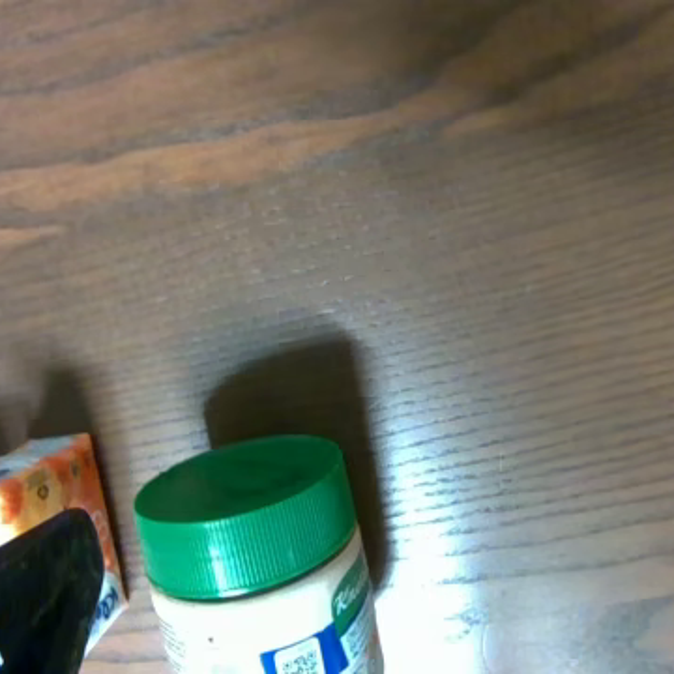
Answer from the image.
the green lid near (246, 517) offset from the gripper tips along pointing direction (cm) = 5.5
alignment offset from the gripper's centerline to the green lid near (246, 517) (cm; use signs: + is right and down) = (-4.0, 4.1)
